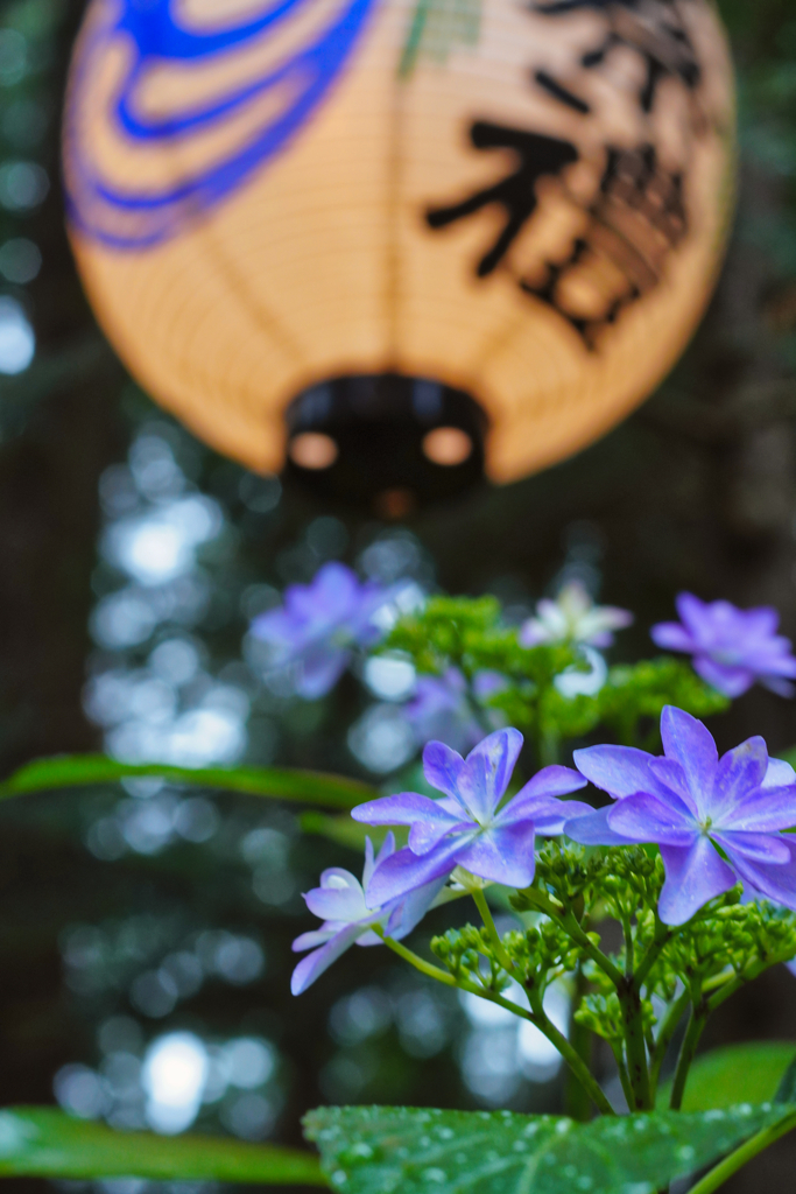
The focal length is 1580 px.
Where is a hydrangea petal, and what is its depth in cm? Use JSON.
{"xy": [401, 809], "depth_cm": 30.2}
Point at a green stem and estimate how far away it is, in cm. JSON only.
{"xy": [516, 1010], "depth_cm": 31.4}
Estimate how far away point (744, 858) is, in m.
0.29
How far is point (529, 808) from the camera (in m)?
0.30
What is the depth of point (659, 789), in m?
0.29
